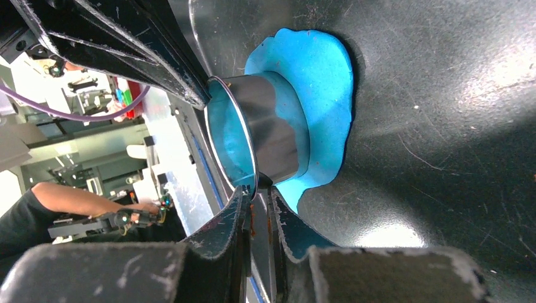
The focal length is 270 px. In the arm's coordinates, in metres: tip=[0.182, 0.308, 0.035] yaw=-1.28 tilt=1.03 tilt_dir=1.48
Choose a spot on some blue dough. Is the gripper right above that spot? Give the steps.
Blue dough: pixel (306, 55)
Spot straight below the gripper: (293, 178)
Offset right in the picture ≈ 0.003 m
Offset up in the picture ≈ 0.069 m
Picture right, in the arm's axes = (cos(yaw), sin(yaw)) = (cos(-1.28), sin(-1.28)) = (0.287, -0.958)
Picture up, in the arm's axes = (-sin(yaw), cos(yaw)) = (0.958, 0.287)
Move = offset right × picture right + offset up × picture up = 0.003 × (0.287, -0.958) + 0.069 × (0.958, 0.287) = (0.067, 0.017) m
Goal = tip + move = (0.182, 0.308) + (0.067, 0.017) = (0.249, 0.325) m
Length of the move = √(0.067² + 0.017²) = 0.069 m
Lined up (within 0.02 m)? 0.069 ≥ 0.02, so no
